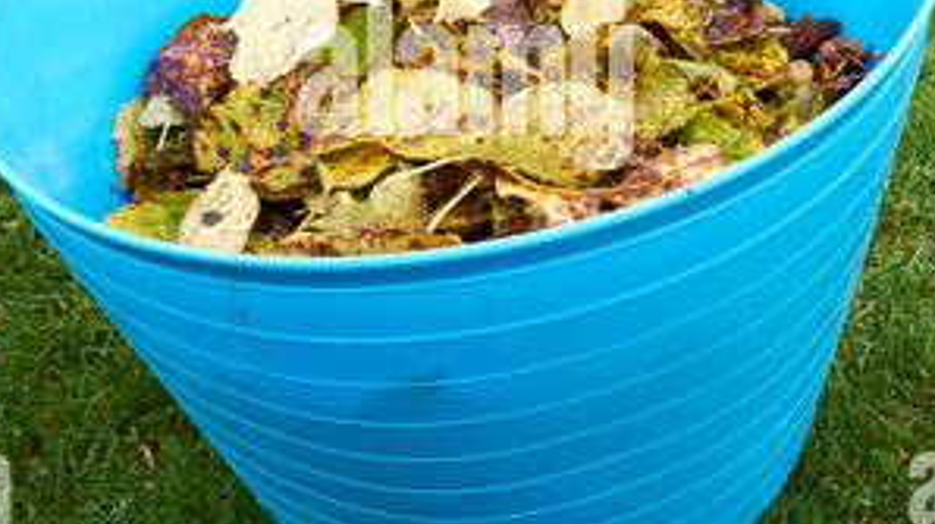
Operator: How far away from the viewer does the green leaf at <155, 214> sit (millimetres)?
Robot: 653
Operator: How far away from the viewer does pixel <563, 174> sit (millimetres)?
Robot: 597
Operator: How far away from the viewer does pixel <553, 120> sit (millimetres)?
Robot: 605
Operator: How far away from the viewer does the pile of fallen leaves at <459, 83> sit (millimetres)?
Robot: 642
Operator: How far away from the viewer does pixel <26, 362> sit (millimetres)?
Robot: 899
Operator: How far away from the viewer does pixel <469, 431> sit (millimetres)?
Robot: 547
